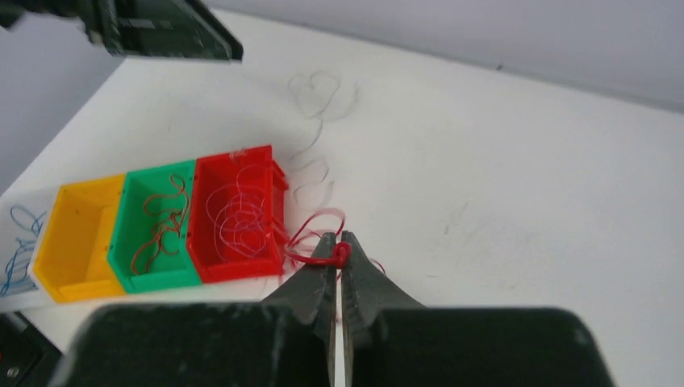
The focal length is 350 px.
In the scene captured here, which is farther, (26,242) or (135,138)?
(135,138)

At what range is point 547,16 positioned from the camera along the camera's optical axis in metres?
0.48

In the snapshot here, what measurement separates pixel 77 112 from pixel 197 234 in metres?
0.59

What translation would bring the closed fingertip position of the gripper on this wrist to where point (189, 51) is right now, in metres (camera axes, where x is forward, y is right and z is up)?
(0.123, -0.119, 0.132)

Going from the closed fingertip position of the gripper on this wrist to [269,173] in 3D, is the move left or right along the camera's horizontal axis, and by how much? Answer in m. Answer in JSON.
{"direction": "left", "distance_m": 0.099}

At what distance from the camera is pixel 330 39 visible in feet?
2.25

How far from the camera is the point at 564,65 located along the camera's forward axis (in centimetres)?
53.2

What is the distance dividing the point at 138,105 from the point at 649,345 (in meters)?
0.91

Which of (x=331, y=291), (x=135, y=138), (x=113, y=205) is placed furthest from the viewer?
(x=135, y=138)

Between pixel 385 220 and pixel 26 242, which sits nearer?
pixel 385 220

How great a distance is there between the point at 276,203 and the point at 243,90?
296 mm

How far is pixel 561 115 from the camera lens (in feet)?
1.68

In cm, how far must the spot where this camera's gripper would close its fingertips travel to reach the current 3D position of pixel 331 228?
36.3

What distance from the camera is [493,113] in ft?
1.77

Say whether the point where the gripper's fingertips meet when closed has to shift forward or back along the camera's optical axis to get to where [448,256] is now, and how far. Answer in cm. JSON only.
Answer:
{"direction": "forward", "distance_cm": 31.1}

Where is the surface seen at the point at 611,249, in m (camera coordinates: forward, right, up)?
(0.422, 0.329, -0.065)

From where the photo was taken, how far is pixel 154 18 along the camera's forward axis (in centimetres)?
26.0

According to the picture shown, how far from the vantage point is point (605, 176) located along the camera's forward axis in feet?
1.51

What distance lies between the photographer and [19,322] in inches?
21.94

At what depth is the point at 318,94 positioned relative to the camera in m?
0.63

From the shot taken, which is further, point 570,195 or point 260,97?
point 260,97

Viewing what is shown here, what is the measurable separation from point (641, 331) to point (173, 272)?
1.890 feet

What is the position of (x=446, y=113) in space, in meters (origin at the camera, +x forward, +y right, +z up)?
(0.555, 0.166, 0.133)

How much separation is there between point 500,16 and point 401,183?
0.29 m

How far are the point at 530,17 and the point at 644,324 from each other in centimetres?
41.9

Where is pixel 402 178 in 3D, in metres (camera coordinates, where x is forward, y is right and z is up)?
(0.522, 0.089, 0.027)

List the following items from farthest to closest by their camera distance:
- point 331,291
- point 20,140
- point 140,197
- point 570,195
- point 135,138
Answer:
1. point 20,140
2. point 135,138
3. point 140,197
4. point 570,195
5. point 331,291
